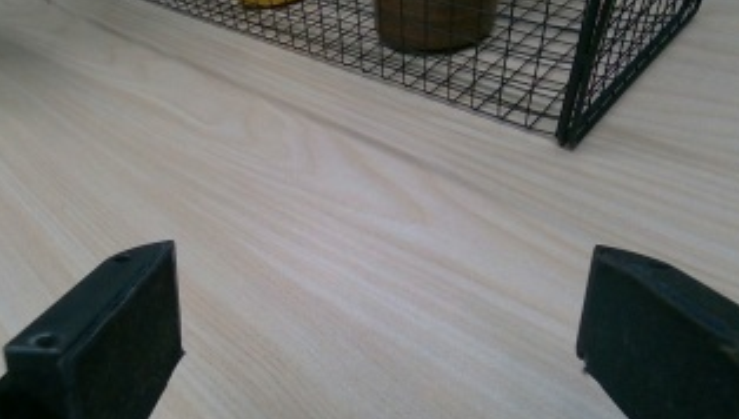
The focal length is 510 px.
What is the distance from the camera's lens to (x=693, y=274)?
0.568 ft

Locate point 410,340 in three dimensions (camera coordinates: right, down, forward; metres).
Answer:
(0.013, 0.041, 0.160)

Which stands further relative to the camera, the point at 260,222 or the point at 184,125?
the point at 184,125

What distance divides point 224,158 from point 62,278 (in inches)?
3.37

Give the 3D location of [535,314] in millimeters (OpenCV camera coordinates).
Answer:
(52, 33, 164)

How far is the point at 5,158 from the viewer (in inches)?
9.76

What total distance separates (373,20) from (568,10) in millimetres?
113

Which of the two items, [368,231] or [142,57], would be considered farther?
[142,57]

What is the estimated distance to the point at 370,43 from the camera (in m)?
0.301

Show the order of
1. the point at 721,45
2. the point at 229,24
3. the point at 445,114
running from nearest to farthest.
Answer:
the point at 445,114 < the point at 721,45 < the point at 229,24

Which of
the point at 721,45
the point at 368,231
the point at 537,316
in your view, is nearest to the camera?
the point at 537,316

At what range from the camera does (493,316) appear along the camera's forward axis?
0.539ft

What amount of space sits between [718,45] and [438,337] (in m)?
0.221

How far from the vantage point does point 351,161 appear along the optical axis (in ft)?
0.739

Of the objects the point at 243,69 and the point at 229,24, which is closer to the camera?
the point at 243,69

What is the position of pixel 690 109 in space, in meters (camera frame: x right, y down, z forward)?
(0.138, -0.043, 0.234)

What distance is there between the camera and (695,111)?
0.762 feet

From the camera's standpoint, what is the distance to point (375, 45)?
29.9cm

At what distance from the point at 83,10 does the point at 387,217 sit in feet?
1.085

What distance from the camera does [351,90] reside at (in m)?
0.267

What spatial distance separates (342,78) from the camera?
0.904 ft

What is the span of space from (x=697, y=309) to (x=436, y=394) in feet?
0.284
